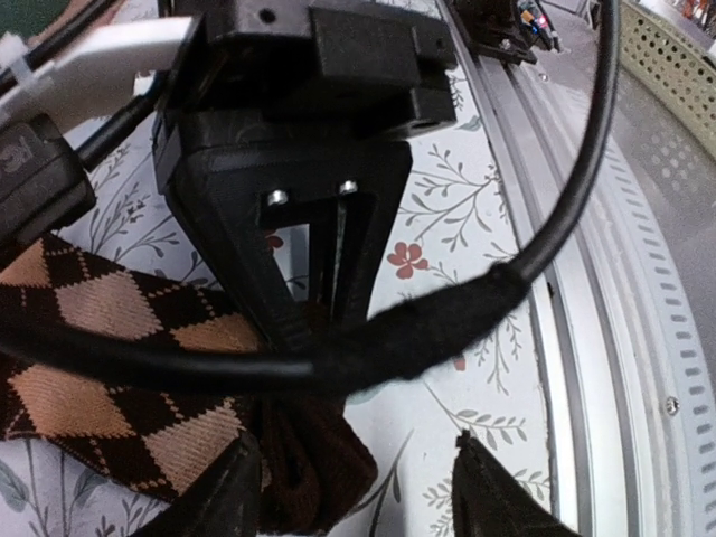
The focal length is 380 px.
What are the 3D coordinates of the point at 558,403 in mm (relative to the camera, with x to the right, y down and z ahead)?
(85, 59, 137)

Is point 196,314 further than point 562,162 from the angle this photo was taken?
No

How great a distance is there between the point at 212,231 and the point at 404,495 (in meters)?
0.10

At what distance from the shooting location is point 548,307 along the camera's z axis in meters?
0.16

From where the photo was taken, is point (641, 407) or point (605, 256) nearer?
point (641, 407)

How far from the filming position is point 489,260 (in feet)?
0.56

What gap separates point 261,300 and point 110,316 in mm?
74

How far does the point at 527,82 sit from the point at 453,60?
24.9 cm

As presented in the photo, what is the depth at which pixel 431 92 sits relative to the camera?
3.42 inches

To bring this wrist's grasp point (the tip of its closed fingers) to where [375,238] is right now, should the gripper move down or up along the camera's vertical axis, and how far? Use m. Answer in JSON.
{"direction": "up", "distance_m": 0.059}

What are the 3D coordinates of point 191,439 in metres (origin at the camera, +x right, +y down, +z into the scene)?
(-0.052, 0.056, 0.106)

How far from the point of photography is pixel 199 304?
0.13 metres

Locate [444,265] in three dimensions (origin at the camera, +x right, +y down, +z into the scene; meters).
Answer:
(0.040, 0.001, 0.166)

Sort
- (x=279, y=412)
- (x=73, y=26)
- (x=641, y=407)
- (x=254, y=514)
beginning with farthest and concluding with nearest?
(x=641, y=407)
(x=279, y=412)
(x=254, y=514)
(x=73, y=26)

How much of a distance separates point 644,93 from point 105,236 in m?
0.55

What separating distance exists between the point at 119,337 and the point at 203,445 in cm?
5.0

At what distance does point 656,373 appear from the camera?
5.80 inches

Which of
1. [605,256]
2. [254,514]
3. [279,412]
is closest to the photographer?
[254,514]

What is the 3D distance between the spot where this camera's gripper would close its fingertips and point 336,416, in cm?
1.8

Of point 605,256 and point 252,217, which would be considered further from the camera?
point 605,256

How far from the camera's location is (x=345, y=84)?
6.9cm

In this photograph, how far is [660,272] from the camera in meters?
0.18

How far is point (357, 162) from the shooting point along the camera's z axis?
98mm

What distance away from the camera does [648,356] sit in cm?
15.2

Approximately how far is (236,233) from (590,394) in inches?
6.16

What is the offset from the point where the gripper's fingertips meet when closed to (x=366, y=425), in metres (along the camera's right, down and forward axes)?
(0.004, 0.005, 0.032)

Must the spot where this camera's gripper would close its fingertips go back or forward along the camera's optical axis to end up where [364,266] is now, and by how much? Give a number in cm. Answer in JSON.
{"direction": "forward", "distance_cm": 1.7}
